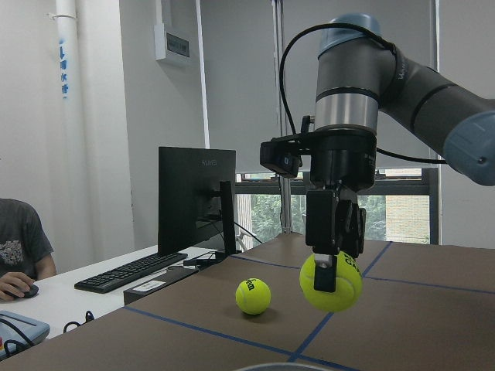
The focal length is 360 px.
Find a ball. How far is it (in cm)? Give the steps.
Position in the image: (253, 295)
Endpoints: (252, 278), (252, 314)
Span in pixels = 314 - 278 = 36 px
Real span: about 6.5 cm
Depth = focal length * real span / span in pixels = 360 * 6.5 / 36 = 65.0 cm
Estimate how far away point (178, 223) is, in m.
1.078
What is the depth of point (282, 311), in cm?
70.4
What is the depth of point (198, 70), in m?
2.868
